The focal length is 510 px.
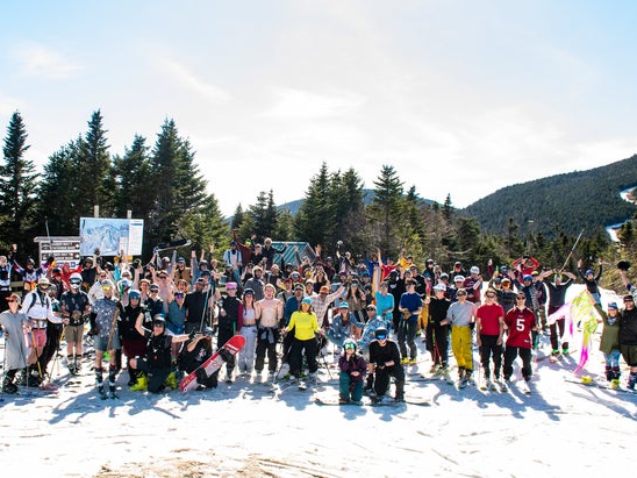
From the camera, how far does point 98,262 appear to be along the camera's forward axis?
16288 millimetres

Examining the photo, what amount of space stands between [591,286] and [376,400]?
6.73 m

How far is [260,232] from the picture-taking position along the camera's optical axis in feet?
186

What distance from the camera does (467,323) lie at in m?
10.4

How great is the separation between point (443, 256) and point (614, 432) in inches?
1778

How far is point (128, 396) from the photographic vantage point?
8899mm

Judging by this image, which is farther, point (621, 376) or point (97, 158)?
point (97, 158)

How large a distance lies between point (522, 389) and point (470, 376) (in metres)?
0.94

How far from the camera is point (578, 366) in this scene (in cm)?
1137

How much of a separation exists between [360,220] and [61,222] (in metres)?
30.2

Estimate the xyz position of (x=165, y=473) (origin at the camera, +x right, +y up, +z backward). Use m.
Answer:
(-1.77, -2.72, -5.73)

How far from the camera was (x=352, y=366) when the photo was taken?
8952mm

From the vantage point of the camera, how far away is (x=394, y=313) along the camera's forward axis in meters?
12.9

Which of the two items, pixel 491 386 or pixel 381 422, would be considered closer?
pixel 381 422

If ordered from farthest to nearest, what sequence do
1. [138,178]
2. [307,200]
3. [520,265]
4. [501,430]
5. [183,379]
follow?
[307,200] → [138,178] → [520,265] → [183,379] → [501,430]

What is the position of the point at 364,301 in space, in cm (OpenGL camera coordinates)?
(110, -153, -1245)

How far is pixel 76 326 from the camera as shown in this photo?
10585mm

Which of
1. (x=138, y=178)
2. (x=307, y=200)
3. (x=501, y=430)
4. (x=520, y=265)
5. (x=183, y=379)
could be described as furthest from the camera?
(x=307, y=200)

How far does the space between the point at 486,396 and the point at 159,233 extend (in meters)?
37.3

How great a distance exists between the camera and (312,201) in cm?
5716

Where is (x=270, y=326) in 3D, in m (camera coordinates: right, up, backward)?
(-1.02, -1.84, -10.61)

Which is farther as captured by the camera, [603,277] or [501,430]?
[603,277]

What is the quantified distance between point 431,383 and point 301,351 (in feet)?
8.71
